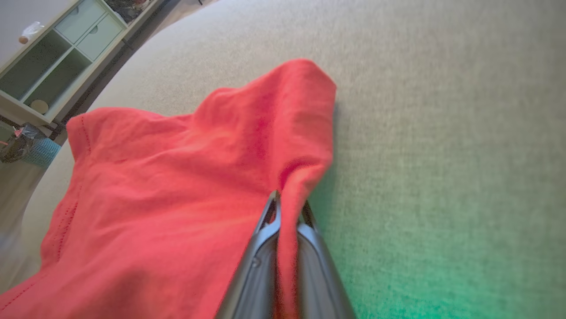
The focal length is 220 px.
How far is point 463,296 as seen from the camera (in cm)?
7.4

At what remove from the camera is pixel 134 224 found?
4.35 inches

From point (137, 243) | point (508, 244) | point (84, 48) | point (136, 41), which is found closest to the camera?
point (508, 244)

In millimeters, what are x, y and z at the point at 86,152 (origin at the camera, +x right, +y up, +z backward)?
(-151, 4, -164)

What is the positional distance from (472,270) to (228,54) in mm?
236

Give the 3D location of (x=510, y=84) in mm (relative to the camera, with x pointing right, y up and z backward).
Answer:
(102, 33, -94)

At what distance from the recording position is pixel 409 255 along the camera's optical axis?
8.5 centimetres

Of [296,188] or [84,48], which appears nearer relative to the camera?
[296,188]

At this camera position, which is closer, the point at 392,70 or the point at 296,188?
the point at 296,188

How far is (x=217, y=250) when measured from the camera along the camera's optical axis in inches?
3.47

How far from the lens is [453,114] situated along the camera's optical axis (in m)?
0.099

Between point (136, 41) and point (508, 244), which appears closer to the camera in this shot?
point (508, 244)

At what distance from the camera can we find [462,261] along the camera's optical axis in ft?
0.254

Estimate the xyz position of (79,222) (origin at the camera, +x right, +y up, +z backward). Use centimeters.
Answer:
(-13.3, -4.2, -13.8)

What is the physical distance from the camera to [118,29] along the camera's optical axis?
1.745 meters

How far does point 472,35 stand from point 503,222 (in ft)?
0.323

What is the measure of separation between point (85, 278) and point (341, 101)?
169 millimetres

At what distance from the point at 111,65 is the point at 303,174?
244.4 centimetres

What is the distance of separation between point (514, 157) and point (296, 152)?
3.38 inches

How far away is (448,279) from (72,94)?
7.568 ft

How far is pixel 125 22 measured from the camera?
1773 mm

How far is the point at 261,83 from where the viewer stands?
0.113m

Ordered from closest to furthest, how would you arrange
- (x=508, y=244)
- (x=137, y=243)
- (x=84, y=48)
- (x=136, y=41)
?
1. (x=508, y=244)
2. (x=137, y=243)
3. (x=84, y=48)
4. (x=136, y=41)
